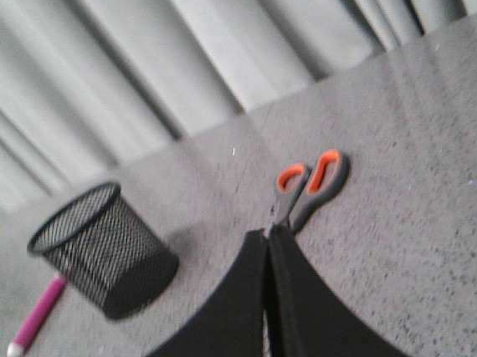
Query: Looking from the camera, where would a wedge on the scissor handle @ (322,187) stop it from drifting sideways into the pink pen @ (25,336), left or right?
Result: left
Query: Held up as a printed transparency and seen from its reverse side, which side of the pink pen @ (25,336) would the scissor handle @ (322,187) be on, left or right?
Result: left
